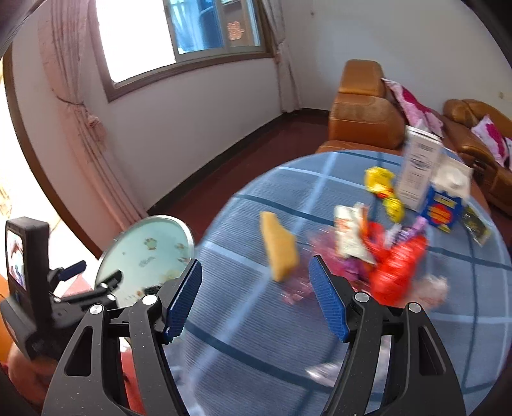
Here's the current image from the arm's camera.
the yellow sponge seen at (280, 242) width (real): 3.6cm
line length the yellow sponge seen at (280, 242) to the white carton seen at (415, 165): 23.5cm
